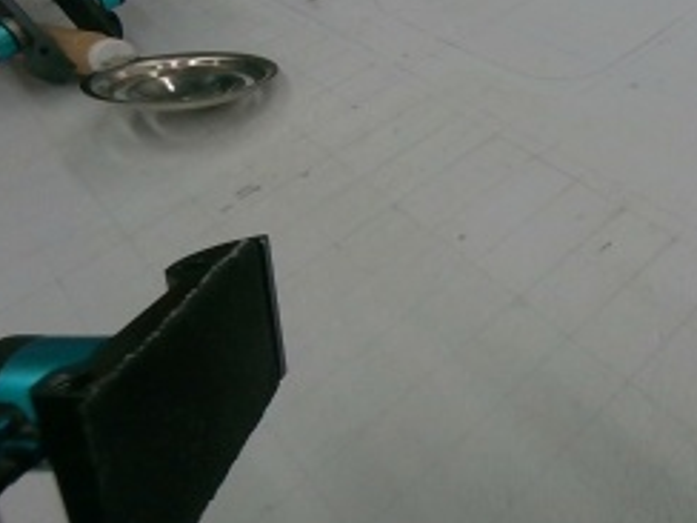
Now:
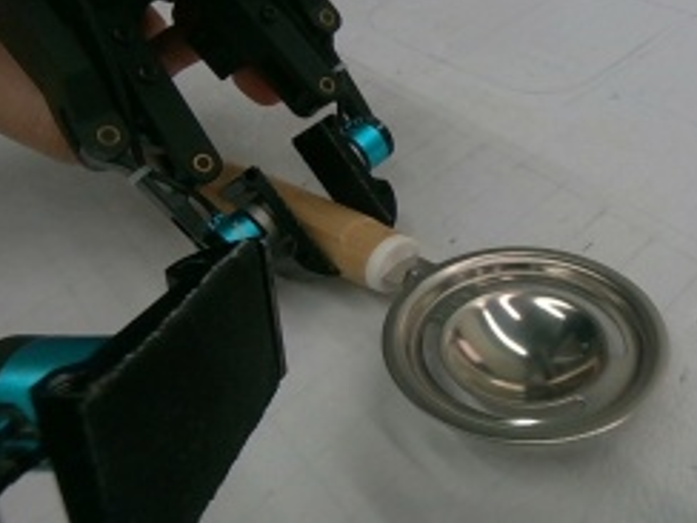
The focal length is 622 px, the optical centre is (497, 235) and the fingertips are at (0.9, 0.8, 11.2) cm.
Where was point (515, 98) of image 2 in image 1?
[528, 85]
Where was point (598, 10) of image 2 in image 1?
out of view
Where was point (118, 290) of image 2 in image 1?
[109, 282]
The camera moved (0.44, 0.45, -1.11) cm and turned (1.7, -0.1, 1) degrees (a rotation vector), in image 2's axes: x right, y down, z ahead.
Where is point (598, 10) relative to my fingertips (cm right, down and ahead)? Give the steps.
In image 1: out of view, so can't triangulate
Estimated depth ≈ 30.8 cm
Right of the camera = (x - centre x) * depth / focal length = (598 - 497) * 30.8 / 622 = 5.0 cm
Down from the camera = (y - centre y) * depth / focal length = (10 - 235) * 30.8 / 622 = -11.1 cm
From the fingertips = (right, down, depth) - fingertips = (5.0, -11.1, 30.8) - (0.9, 0.8, 11.2) = (4.1, -11.9, 19.6) cm
Between the fingers? no
